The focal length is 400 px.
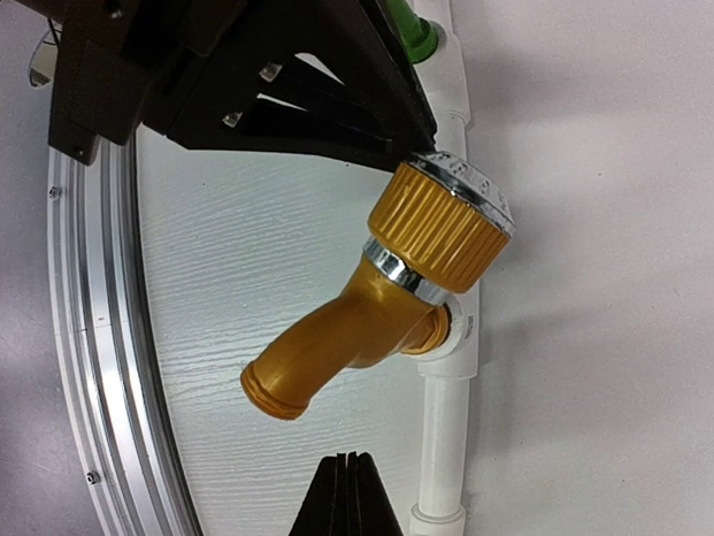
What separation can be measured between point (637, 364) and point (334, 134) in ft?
0.787

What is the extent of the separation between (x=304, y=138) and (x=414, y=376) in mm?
166

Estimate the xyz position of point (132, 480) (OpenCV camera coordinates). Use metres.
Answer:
(-0.172, 0.164, 0.241)

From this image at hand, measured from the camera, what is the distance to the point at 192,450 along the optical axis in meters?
0.248

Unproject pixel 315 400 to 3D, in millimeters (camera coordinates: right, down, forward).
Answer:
(-26, 84, 240)

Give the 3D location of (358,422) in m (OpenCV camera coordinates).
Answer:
(0.001, 0.097, 0.235)

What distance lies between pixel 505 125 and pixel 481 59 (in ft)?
0.182

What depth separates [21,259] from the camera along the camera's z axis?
0.280 metres

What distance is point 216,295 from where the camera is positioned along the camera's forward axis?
25.6 cm

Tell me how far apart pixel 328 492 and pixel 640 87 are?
32.9cm

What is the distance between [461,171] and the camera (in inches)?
3.96

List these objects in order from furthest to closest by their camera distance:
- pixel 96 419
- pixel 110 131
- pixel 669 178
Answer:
pixel 96 419, pixel 669 178, pixel 110 131

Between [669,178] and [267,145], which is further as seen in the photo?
[669,178]

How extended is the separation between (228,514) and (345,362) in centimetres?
22.5

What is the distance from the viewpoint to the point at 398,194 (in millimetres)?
102

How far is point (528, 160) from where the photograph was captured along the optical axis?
0.776 feet

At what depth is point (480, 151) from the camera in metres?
0.241

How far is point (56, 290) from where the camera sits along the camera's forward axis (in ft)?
0.864

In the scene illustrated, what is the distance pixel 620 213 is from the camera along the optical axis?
22.4 centimetres

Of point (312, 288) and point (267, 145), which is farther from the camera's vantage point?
point (312, 288)

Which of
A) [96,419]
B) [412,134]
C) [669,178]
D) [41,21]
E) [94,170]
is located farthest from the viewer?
[41,21]

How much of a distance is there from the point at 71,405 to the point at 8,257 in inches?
6.62

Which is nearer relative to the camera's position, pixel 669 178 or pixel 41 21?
pixel 669 178
